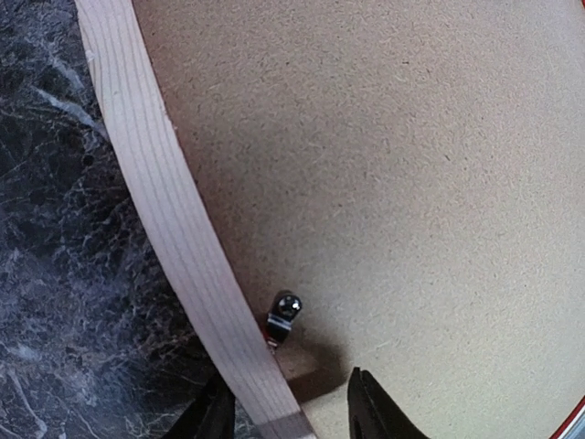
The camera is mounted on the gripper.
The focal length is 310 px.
[request] Please give the horizontal and the vertical move that line up the jaws with the small metal clip at (287, 305). (in centimetres) Number only. Count right and down as positive.
[reply] [-0.2, -2.2]
[request] Depth to the small metal clip at (287, 305), please. (in centimetres) Number only.
[reply] 9.9
